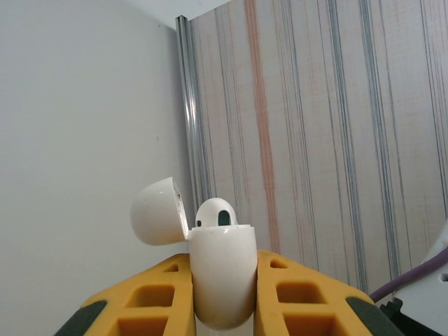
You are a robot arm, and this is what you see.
what depth is pixel column 130, row 104 at
(Unit: metres)

Maybe 0.803 m.

What depth does the camera see pixel column 42, row 66 at in metres?

It's 0.612 m away.

How far is the case seen at column 222, row 294 from where the picture was taken in metres?

It's 0.073 m away.

In this picture, how far from the camera is pixel column 121, row 66 in metres?

Close to 0.786 m.

How far apart, point to point, are pixel column 130, row 104 and pixel column 42, row 66 in metres?

Approximately 0.241 m.

From the camera, how far is pixel column 436, row 156 in metres?

It's 0.589 m away.

